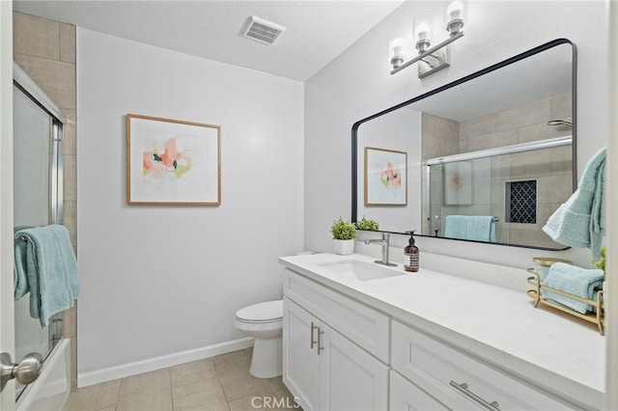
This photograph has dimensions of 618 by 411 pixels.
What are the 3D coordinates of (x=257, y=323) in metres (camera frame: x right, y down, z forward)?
(-0.34, 0.78, 1.99)

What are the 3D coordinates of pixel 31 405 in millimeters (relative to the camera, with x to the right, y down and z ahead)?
(-1193, 861, 1291)

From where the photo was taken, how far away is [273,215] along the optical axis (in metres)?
2.64

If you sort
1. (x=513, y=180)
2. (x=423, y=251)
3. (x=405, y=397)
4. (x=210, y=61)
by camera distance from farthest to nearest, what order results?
(x=210, y=61) → (x=423, y=251) → (x=513, y=180) → (x=405, y=397)

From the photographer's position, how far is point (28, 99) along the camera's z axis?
1432mm

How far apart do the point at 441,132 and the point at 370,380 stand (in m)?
1.20

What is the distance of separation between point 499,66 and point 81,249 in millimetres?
2570

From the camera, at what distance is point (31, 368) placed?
54 cm

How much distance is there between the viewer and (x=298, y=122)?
277cm

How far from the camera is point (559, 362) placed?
0.64 m

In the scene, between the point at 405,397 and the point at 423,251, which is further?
the point at 423,251

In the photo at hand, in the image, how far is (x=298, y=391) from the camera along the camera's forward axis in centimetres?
164

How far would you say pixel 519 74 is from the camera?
1225 mm

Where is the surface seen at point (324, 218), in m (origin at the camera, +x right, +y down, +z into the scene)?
(0.13, 0.11, 2.48)

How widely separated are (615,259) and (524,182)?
2.94ft

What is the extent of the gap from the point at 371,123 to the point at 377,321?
1342mm

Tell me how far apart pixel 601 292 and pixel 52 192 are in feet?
8.24

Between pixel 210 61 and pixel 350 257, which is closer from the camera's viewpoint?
pixel 350 257

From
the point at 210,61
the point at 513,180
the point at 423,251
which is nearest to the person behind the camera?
the point at 513,180

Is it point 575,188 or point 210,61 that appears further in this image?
point 210,61

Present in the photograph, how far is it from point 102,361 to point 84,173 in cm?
127

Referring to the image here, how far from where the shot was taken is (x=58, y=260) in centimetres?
141

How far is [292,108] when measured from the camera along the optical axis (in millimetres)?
2734
